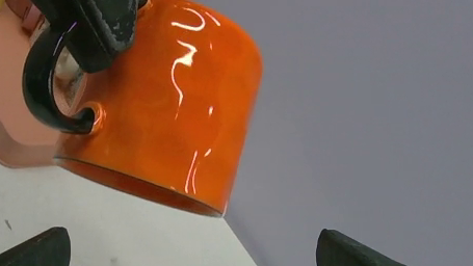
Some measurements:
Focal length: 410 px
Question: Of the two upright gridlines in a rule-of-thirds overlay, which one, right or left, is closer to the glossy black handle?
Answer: left

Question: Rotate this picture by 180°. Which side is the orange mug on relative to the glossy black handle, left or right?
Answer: left

